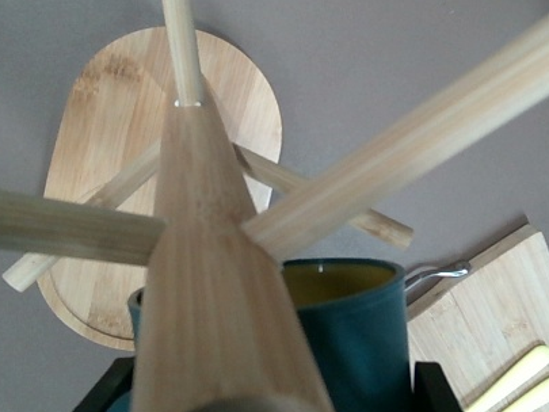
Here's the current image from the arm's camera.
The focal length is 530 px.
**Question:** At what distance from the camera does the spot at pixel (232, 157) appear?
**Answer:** I'd say 0.149 metres.

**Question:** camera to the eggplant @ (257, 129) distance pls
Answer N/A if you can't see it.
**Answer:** N/A

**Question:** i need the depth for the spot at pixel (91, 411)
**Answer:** 0.128 metres or so.

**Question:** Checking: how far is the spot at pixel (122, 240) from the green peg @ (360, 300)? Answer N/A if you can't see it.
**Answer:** N/A

